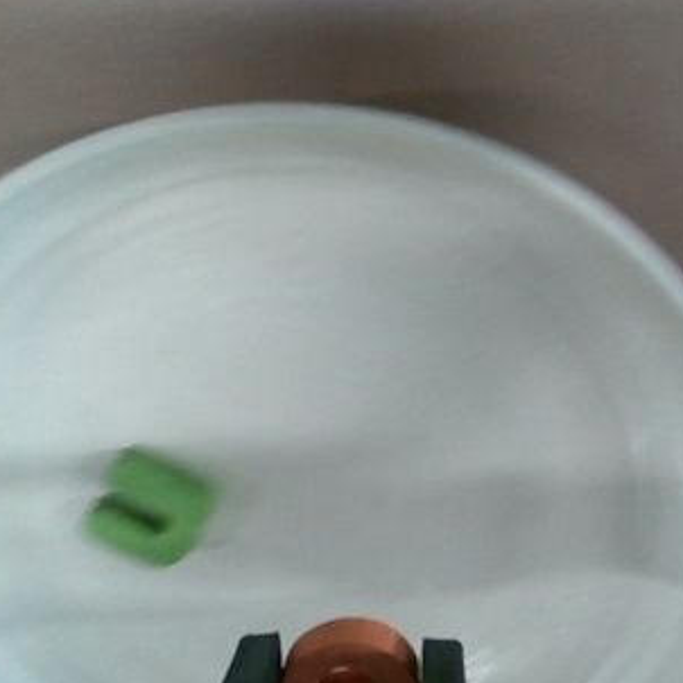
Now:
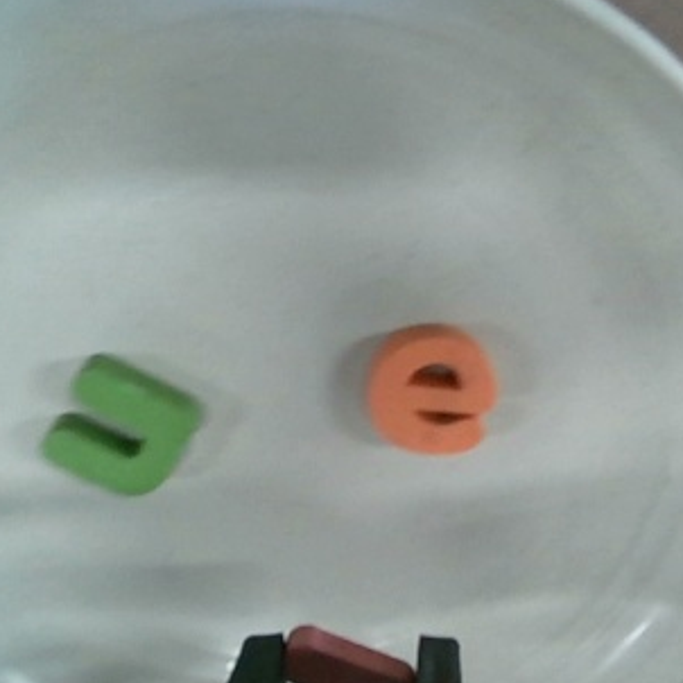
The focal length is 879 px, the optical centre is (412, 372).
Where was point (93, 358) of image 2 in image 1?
[128, 449]
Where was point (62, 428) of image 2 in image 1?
[101, 508]
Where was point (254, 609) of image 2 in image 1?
hidden
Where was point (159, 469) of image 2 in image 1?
[183, 543]
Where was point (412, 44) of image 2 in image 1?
[392, 192]
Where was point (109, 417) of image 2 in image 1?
[141, 498]
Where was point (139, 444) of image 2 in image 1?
[165, 523]
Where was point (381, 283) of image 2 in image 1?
[373, 388]
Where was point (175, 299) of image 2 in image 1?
[195, 400]
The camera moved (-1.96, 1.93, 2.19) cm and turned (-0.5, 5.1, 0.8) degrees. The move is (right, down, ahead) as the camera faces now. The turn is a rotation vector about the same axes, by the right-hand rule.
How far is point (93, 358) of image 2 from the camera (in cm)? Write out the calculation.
Match in image 1: (128, 449)
Lens distortion: small
Corrected for the turn = (128, 449) rotated by (0.5, -5.1, -0.8) degrees = (40, 448)
Shift in y = 448 - 358 = 90 px
Pixels from centre = 448 - 372 = 76 px
Depth = (focal length * move down - pixels from centre * move ahead) / shift = (879 * 1.93 - 76 * 2.19) / 90 = (1696.47 - 166.44) / 90 = 1530.03 / 90 = 17.0 cm
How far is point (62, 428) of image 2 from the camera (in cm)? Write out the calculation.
Match in image 1: (101, 508)
Lens distortion: small
Corrected for the turn = (101, 508) rotated by (0.5, -5.1, -0.8) degrees = (12, 510)
Shift in y = 510 - 428 = 82 px
Pixels from centre = 510 - 372 = 138 px
Depth = (focal length * move down - pixels from centre * move ahead) / shift = (879 * 1.93 - 138 * 2.19) / 82 = (1696.47 - 302.22) / 82 = 1394.25 / 82 = 17.0 cm
